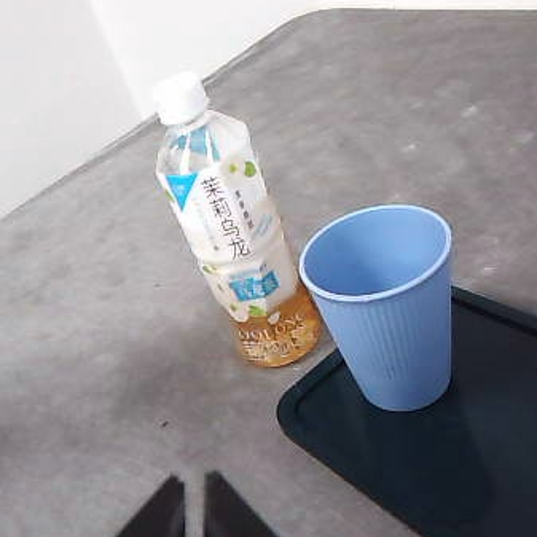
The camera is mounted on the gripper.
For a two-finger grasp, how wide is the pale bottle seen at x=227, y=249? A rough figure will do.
2 inches.
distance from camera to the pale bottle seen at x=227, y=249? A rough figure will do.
17 inches.
